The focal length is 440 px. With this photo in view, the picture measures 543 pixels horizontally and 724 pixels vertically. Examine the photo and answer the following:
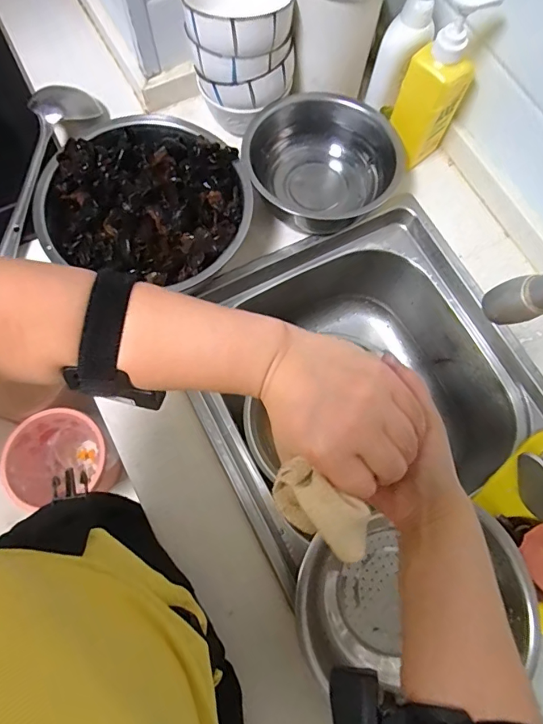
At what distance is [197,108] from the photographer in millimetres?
673

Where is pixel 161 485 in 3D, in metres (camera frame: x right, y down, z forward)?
(-0.126, 0.141, 0.511)

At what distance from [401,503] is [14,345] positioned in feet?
0.843

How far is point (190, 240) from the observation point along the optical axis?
477mm

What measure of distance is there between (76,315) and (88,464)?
3.515ft

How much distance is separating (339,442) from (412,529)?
10.0 cm

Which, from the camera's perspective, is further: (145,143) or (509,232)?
(509,232)

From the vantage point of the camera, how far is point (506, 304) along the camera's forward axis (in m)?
0.305

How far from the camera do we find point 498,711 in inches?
8.81

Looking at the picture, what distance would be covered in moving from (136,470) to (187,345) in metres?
0.299

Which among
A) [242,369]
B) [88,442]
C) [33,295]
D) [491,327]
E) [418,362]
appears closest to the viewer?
[33,295]

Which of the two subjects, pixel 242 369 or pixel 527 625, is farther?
pixel 527 625

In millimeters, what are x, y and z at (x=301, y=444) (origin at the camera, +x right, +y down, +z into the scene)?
(17, 47, 253)

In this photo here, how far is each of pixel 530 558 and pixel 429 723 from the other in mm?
344

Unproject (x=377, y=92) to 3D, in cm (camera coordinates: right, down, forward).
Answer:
(14.5, -36.9, 61.0)

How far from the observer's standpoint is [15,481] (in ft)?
3.262

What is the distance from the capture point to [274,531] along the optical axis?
1.671 feet

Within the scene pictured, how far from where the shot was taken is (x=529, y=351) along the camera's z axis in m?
0.569

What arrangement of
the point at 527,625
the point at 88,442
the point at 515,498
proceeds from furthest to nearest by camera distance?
the point at 88,442
the point at 515,498
the point at 527,625

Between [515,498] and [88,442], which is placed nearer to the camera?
[515,498]

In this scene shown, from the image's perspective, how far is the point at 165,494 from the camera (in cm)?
50.9

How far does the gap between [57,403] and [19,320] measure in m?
0.884

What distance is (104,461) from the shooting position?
3.374ft
